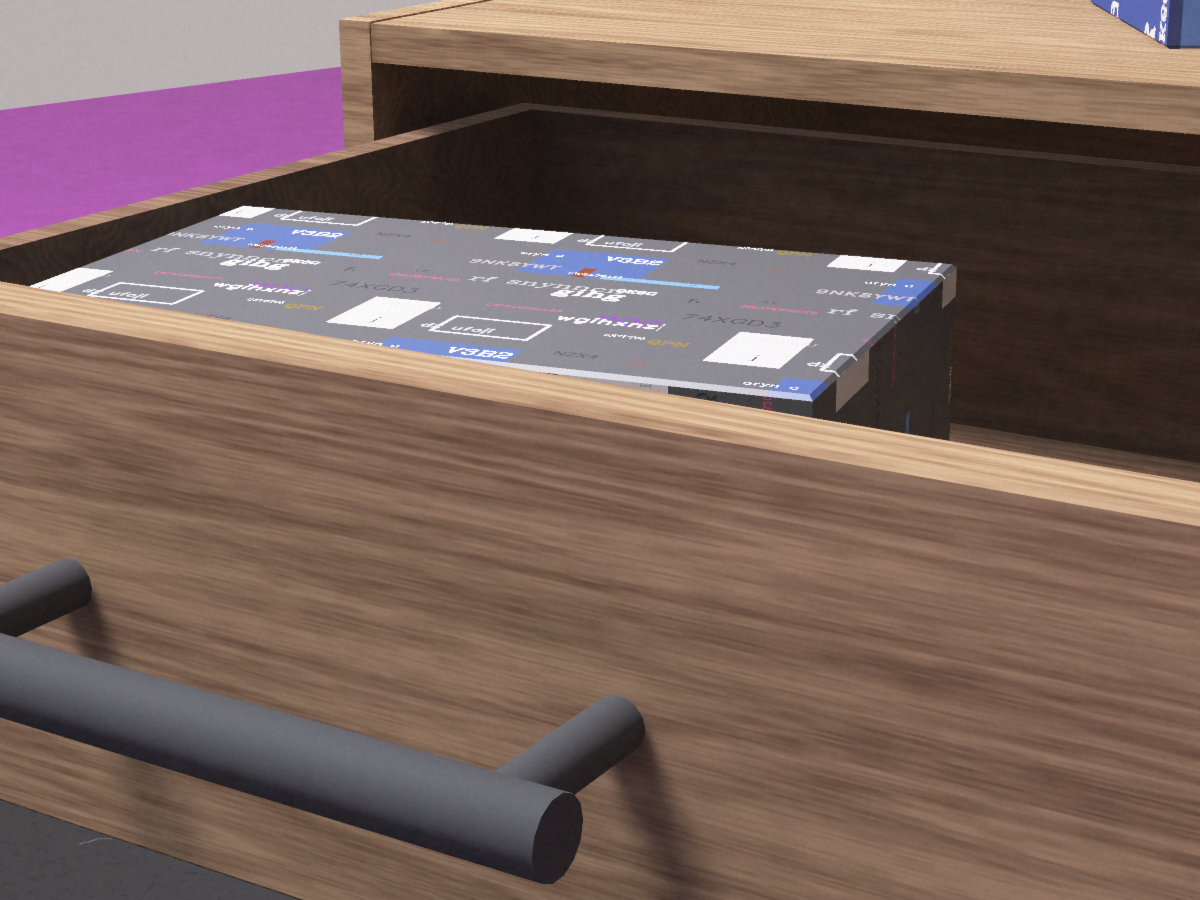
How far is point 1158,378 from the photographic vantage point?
1.670 feet

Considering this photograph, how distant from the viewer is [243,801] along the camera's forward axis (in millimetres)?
327

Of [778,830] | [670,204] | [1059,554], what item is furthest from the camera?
[670,204]

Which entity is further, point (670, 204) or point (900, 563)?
point (670, 204)

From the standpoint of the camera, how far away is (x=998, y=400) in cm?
53.2

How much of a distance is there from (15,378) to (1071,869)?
17.0 centimetres

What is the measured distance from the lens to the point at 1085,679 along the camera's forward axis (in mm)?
248

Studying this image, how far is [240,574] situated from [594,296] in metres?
0.114

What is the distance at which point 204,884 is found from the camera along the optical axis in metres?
0.548

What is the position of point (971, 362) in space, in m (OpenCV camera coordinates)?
(0.090, -0.021, 0.533)

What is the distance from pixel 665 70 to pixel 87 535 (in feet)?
0.715

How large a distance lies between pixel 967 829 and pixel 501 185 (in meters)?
0.340

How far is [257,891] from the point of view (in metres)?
0.544

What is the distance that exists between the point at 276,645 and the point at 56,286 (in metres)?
0.130

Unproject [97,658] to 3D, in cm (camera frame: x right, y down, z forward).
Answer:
(-7.6, 3.2, 33.6)

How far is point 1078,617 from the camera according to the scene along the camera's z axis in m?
0.246

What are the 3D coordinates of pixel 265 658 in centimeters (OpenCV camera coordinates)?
(-4.8, 3.0, 31.6)

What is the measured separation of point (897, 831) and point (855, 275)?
17.2cm

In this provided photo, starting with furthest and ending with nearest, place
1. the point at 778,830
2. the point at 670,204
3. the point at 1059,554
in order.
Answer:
the point at 670,204, the point at 778,830, the point at 1059,554

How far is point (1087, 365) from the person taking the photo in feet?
1.698

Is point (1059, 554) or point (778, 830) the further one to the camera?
point (778, 830)

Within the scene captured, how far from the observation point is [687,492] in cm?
27.0
